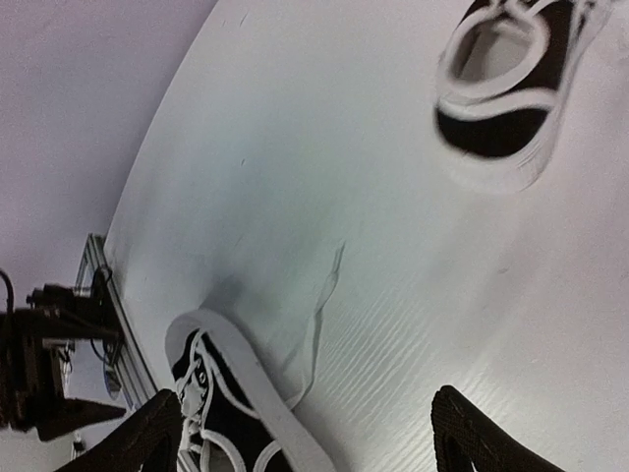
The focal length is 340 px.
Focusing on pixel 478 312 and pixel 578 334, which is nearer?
pixel 578 334

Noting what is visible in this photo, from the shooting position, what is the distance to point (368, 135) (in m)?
0.263

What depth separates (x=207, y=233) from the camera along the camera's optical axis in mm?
381

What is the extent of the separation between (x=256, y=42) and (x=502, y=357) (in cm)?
44.1

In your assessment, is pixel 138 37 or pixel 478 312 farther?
pixel 138 37

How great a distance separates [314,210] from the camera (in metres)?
0.284

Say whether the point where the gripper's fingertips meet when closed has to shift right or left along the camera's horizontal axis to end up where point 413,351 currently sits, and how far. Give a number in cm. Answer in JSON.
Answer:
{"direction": "right", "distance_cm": 6.9}

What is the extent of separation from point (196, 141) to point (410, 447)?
43.4 centimetres

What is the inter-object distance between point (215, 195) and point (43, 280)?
56.1cm

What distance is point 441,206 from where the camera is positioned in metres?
0.215

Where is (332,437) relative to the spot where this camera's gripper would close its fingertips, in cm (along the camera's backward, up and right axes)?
(-14.1, -10.7, 1.8)

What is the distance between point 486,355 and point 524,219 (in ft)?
0.282

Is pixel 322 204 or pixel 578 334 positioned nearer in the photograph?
pixel 578 334

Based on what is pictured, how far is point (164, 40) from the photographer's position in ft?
1.749

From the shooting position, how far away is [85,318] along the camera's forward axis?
49.1 cm

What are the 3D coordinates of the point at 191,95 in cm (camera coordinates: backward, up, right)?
(-48.5, 22.4, -18.5)

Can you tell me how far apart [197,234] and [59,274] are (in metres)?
0.499

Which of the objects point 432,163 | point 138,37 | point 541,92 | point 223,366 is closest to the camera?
point 541,92

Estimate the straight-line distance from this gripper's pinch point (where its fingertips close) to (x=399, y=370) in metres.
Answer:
0.140

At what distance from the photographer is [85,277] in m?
0.645

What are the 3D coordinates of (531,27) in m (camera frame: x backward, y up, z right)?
(-0.120, 0.104, 0.111)

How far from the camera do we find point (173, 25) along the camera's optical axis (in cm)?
52.8

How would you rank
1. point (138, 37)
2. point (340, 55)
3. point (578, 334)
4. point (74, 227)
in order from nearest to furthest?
point (578, 334), point (340, 55), point (138, 37), point (74, 227)

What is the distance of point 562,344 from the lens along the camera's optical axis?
15.0 cm

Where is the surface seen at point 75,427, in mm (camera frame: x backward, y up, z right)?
(-199, -154, -188)

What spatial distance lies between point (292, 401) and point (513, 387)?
0.177 metres

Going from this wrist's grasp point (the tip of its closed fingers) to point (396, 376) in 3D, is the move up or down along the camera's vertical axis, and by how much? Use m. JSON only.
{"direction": "down", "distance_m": 0.044}
